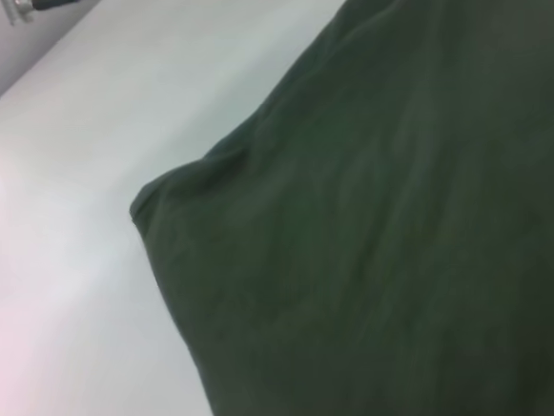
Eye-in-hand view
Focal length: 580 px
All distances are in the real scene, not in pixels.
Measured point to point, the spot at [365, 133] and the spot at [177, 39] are 269 millimetres apart.
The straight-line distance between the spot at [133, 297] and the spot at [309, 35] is 200 millimetres.
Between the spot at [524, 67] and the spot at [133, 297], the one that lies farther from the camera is the spot at [133, 297].
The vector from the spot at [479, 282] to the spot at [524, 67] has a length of 91 millimetres.
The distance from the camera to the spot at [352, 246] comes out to 249 millimetres.
